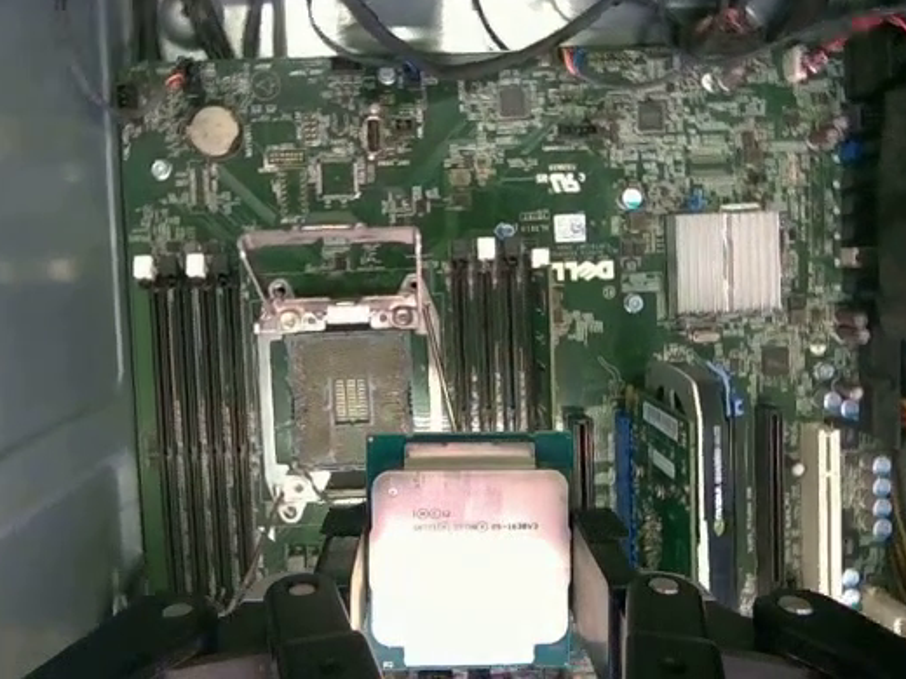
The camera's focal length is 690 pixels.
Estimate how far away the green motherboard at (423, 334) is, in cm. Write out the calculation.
Real size ≈ 30.0 cm
Edges: (133, 334), (833, 334)
Size in the image = 833 − 133 = 700 px
Depth = focal length × real size / size in the image = 690 × 30.0 / 700 = 29.6 cm
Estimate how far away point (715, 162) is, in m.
0.294
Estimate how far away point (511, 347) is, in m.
0.291
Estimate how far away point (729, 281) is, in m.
0.286
